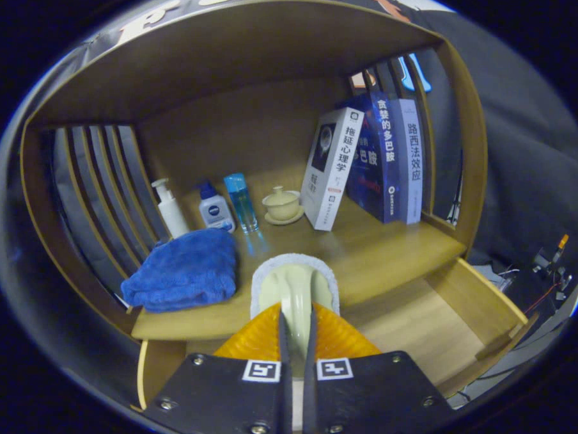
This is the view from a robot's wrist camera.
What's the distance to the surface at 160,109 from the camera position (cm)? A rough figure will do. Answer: About 35 centimetres.
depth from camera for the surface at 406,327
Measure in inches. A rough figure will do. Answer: Maybe 10 inches.
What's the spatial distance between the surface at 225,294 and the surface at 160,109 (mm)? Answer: Looks like 469 millimetres.
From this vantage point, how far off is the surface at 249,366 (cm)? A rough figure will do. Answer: Estimated at 6 centimetres.
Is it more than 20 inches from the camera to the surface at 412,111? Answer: No.
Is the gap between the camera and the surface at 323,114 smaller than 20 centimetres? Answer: No.
